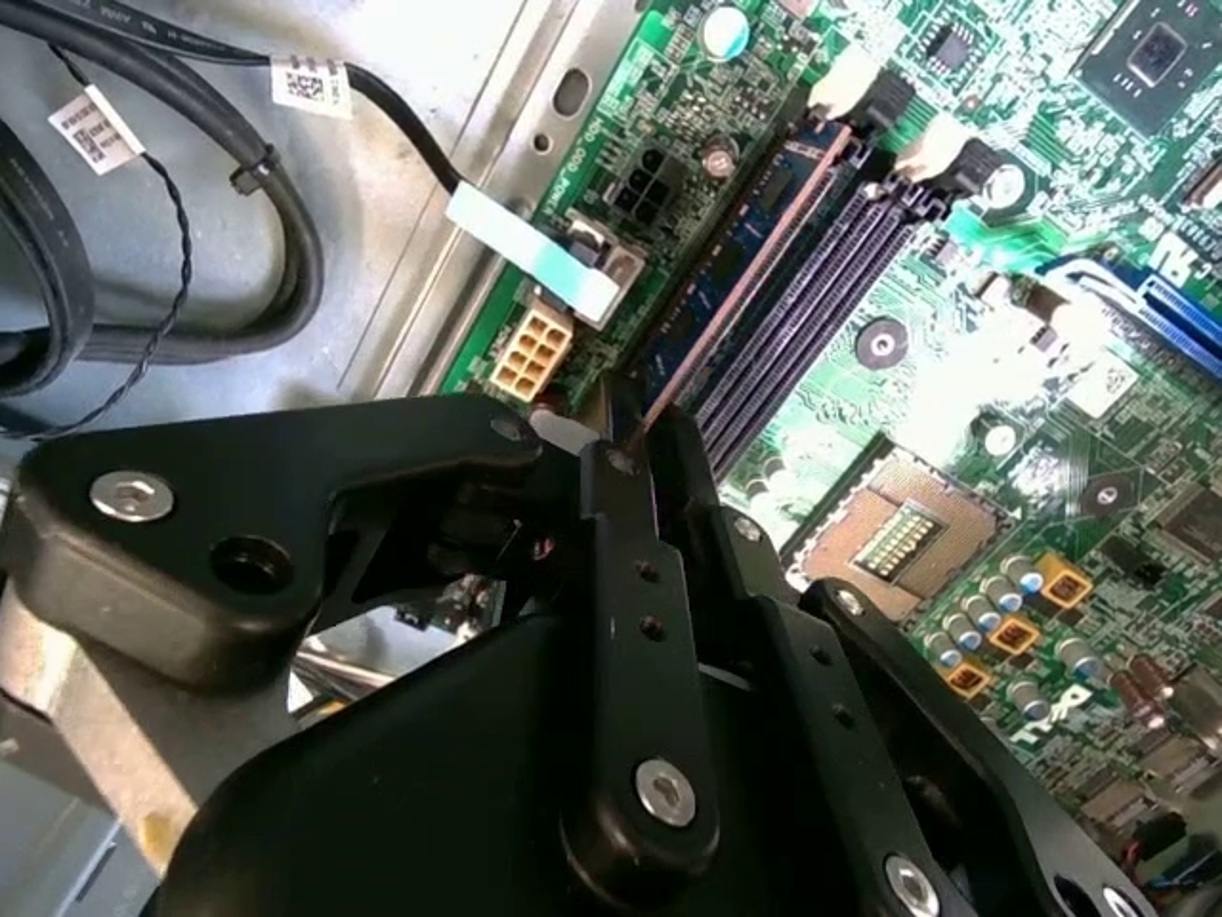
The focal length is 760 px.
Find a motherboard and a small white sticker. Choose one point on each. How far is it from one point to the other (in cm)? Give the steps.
Motherboard: pixel (905, 237), depth ~ 15.3 cm
Small white sticker: pixel (308, 85), depth ~ 13.7 cm
Difference in the image plane ~ 11.8 cm
Depth difference = 15.3 - 13.7 = 1.6 cm
Total distance = sqrt(difference in the image plane**2 + depth difference**2) = sqrt(11.8**2 + 1.6**2) = 11.9 cm
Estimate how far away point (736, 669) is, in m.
0.096
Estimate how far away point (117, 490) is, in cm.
6.8
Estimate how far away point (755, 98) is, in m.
0.146
